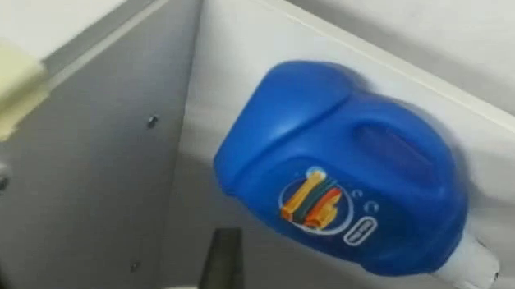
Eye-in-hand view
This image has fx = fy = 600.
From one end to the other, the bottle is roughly 5.3 inches.
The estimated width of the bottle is 2.7 inches.
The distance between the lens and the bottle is 9.0 inches.
